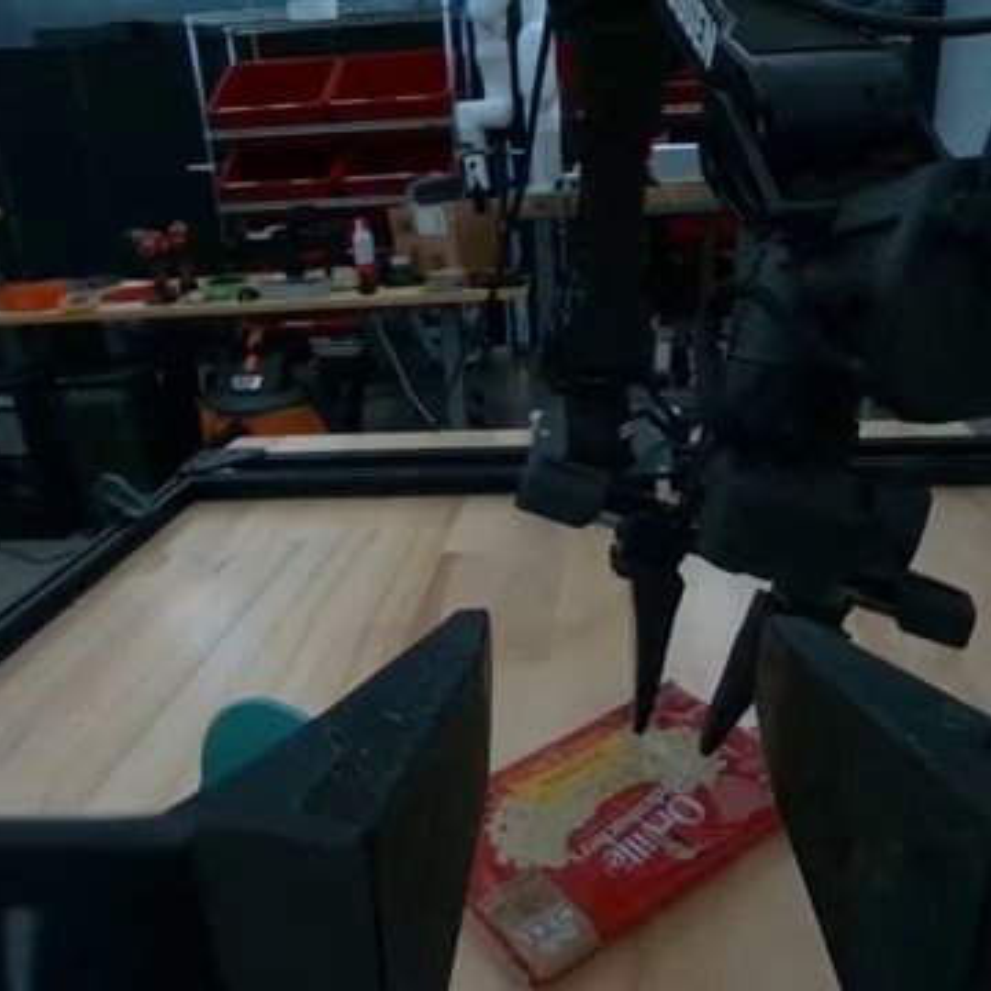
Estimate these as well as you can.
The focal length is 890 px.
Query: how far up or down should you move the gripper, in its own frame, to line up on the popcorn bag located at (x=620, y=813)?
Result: down by 8.1 inches
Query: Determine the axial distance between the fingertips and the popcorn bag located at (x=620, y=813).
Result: 8.9 inches
